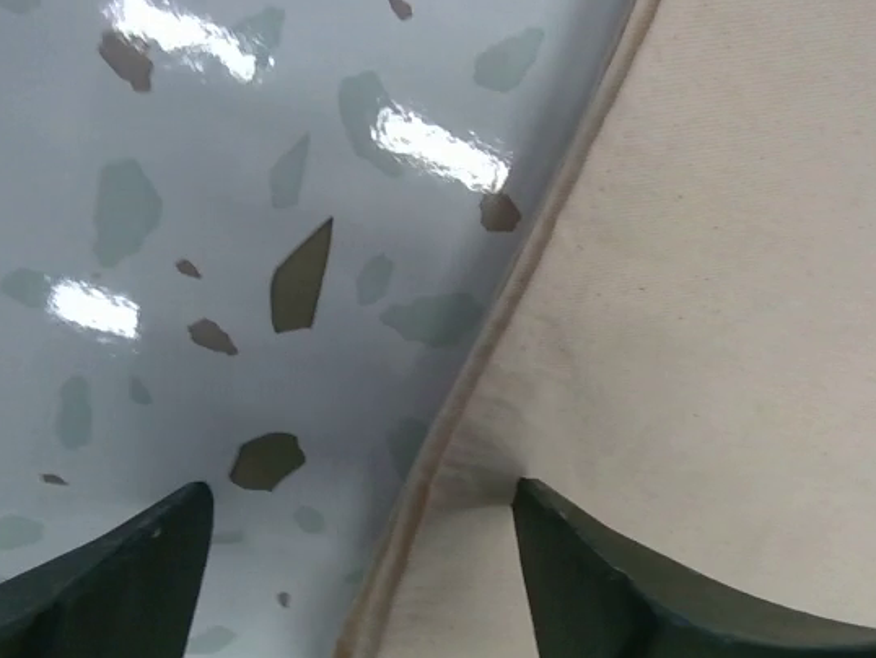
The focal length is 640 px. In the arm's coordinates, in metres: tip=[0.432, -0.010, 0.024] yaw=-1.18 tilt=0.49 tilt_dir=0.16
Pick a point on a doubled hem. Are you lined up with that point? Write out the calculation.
Doubled hem: at (388, 590)
Where the gripper would land: (361, 467)
Gap right in the picture ≈ 0.006 m
Gap up in the picture ≈ -0.028 m
Picture right, in the arm's axes = (cos(yaw), sin(yaw)) = (cos(-1.18), sin(-1.18)) = (0.381, -0.925)
Picture up, in the arm's axes = (-sin(yaw), cos(yaw)) = (0.925, 0.381)
Move = gap right × picture right + gap up × picture up = 0.006 × (0.381, -0.925) + (-0.028) × (0.925, 0.381) = (-0.024, -0.016) m
New position = tip + move = (0.432, -0.010) + (-0.024, -0.016) = (0.408, -0.026) m
Length of the move = √((-0.024)² + (-0.016)²) = 0.029 m
Lined up (within 0.02 m)? 0.029 ≥ 0.02, so no
